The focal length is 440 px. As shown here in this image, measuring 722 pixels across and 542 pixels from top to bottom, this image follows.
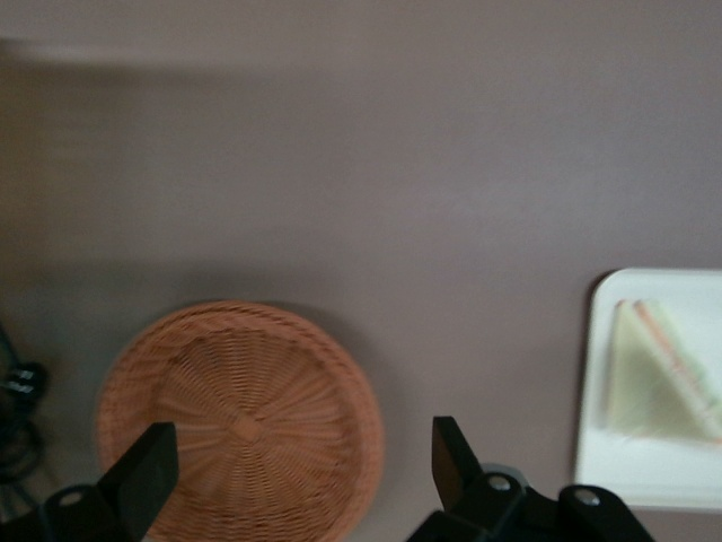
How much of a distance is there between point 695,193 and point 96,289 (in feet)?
2.127

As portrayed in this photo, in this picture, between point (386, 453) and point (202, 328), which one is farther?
point (386, 453)

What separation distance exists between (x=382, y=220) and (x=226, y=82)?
21.6 cm

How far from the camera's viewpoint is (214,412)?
47.9 centimetres

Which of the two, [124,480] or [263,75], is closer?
[124,480]

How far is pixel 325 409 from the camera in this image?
1.550 ft

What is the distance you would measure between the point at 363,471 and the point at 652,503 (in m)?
0.332

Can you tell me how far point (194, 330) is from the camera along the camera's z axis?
44.6 cm

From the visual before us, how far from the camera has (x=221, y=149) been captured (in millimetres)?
459

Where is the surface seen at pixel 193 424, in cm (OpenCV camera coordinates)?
(-18.8, 16.2, 48.0)

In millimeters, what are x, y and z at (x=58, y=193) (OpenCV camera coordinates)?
(-330, -90, 469)

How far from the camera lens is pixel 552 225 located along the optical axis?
0.460 metres

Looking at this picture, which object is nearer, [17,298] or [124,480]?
[124,480]

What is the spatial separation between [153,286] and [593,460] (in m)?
0.524

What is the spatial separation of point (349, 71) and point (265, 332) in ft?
0.927

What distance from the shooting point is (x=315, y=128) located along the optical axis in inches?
17.89

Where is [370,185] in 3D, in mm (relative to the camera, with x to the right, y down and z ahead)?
(7, -95, 460)

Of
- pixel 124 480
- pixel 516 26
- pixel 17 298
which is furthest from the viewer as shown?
pixel 17 298

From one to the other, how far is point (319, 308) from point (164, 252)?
0.590 feet

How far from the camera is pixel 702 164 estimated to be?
448mm

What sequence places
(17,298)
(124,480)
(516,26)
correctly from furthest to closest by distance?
(17,298) > (516,26) > (124,480)

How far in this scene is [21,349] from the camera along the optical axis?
0.490 meters

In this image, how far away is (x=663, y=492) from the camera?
48.8 cm
